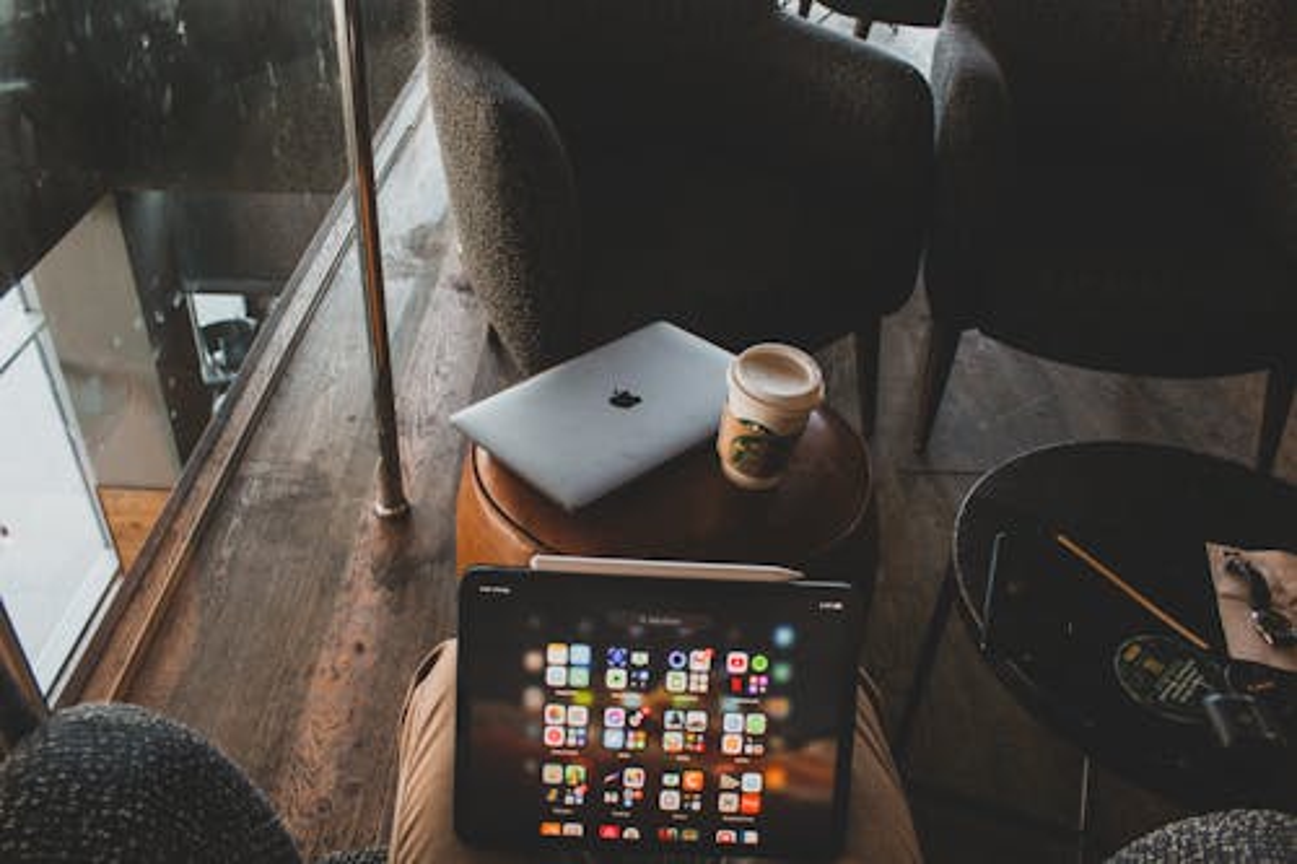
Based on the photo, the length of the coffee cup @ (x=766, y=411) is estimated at 0.13 meters.
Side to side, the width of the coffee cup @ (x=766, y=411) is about 0.07 meters.
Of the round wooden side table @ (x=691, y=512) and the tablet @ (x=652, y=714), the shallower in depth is the tablet.
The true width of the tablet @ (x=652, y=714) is 0.20 meters.
